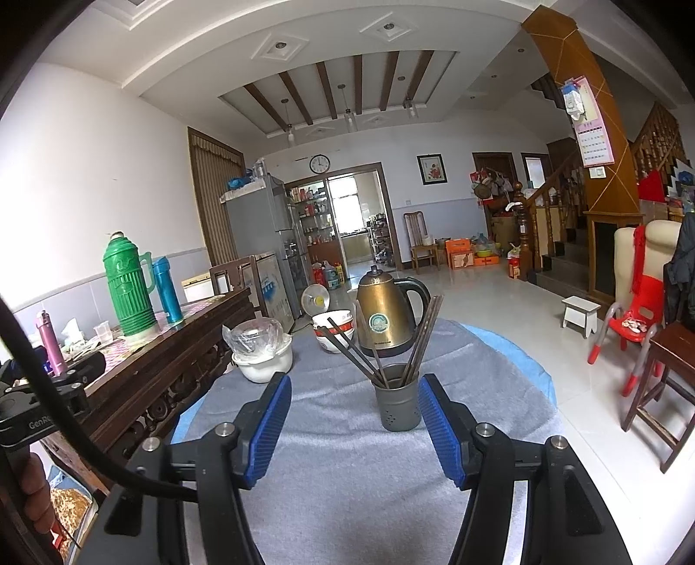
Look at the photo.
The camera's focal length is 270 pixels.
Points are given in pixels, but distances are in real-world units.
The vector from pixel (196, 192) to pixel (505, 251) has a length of 4.70 m.
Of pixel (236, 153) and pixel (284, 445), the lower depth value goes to pixel (284, 445).
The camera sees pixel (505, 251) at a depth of 4.08 m.
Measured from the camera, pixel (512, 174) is 4.14 m away.
